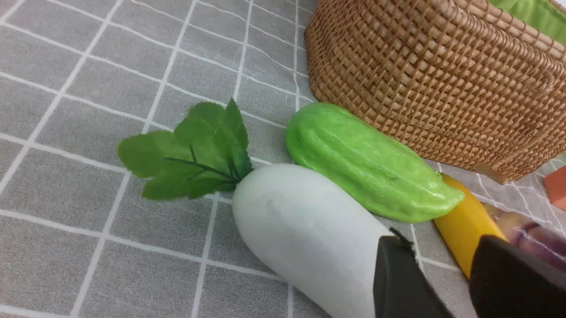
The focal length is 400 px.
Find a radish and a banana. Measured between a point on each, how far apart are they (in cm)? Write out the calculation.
Radish: at (305, 230), depth ≈ 19.1 cm
Banana: at (464, 221), depth ≈ 29.9 cm
Gap across the image ≈ 12.4 cm
Depth gap = 29.9 - 19.1 = 10.8 cm
Total distance = √(gap across the image² + depth gap²) = √(12.4² + 10.8²) = 16.4 cm
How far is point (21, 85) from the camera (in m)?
0.22
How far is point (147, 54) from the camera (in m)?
0.29
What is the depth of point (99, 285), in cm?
17.6
